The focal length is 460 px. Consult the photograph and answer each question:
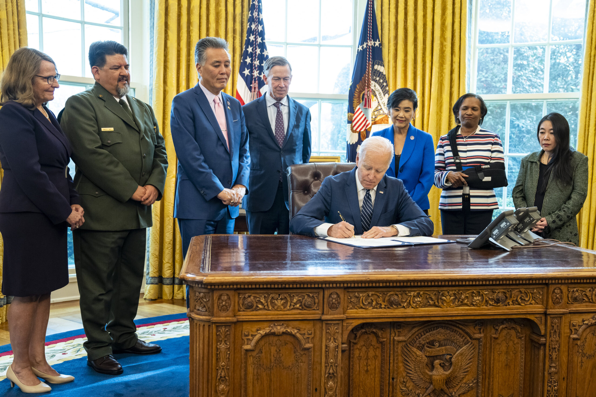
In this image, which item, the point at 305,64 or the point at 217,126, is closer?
the point at 217,126

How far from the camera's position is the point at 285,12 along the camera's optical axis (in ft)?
14.5

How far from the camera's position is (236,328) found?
1293mm

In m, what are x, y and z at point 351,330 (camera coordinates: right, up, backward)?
(0.16, -0.39, -1.36)

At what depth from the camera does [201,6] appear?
3893mm

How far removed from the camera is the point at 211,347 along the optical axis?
1.26 m

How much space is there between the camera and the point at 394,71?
4281 millimetres

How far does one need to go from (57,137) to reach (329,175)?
1.35m

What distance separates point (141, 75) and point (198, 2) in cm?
79

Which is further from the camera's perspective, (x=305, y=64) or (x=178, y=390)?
(x=305, y=64)

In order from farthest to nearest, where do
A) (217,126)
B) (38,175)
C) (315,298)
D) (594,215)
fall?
1. (594,215)
2. (217,126)
3. (38,175)
4. (315,298)

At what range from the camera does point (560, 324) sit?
1.44 meters

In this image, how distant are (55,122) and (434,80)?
3.22 m

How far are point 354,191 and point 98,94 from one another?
135cm

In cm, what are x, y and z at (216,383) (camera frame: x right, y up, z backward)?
(-22, -50, -127)

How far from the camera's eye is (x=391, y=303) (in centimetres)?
137

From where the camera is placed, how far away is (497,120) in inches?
177

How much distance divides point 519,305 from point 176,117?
1918 mm

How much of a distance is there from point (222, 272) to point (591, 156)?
3.96m

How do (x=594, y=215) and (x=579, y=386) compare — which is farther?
(x=594, y=215)

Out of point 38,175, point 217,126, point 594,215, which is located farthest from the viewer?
point 594,215

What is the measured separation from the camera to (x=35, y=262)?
1.98m

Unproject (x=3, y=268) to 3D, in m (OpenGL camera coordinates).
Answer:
(-1.27, -0.30, -2.00)
